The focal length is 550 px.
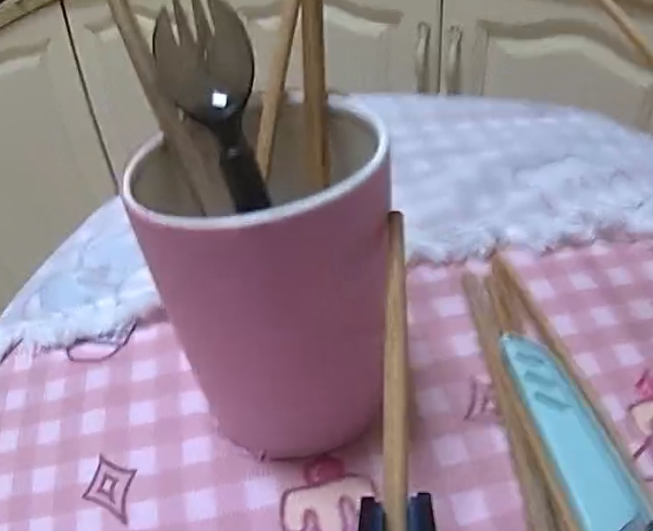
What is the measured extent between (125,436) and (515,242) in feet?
0.703

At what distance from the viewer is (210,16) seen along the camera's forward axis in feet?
0.600

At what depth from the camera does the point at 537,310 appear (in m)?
0.242

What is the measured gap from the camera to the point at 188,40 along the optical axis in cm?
17.7

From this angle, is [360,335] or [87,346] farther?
[87,346]

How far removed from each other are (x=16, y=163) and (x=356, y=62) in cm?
72.7

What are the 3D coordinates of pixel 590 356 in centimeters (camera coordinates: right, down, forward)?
(11.8, 3.8, 22.1)

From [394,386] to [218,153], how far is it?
10.1cm

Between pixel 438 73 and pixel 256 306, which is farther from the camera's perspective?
pixel 438 73

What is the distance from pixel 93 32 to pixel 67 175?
0.339 m

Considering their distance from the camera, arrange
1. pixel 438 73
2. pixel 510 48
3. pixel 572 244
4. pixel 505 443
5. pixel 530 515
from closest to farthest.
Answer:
1. pixel 530 515
2. pixel 505 443
3. pixel 572 244
4. pixel 510 48
5. pixel 438 73

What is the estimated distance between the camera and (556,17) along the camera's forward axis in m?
0.658

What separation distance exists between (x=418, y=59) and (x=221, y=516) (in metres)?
0.762

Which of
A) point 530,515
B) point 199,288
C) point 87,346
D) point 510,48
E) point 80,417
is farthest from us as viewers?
point 510,48

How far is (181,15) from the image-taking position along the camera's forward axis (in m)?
0.174

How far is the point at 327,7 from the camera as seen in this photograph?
80.8 centimetres

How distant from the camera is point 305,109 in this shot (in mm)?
181

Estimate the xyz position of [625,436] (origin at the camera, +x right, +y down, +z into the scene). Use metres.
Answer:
(0.121, 0.066, 0.189)

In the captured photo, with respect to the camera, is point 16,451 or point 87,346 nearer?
point 16,451

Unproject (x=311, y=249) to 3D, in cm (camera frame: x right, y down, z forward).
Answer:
(-0.4, -0.4, 13.9)

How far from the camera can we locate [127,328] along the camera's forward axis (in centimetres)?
26.0

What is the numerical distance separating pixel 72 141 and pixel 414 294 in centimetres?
114.6

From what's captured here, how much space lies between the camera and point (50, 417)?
0.734 ft
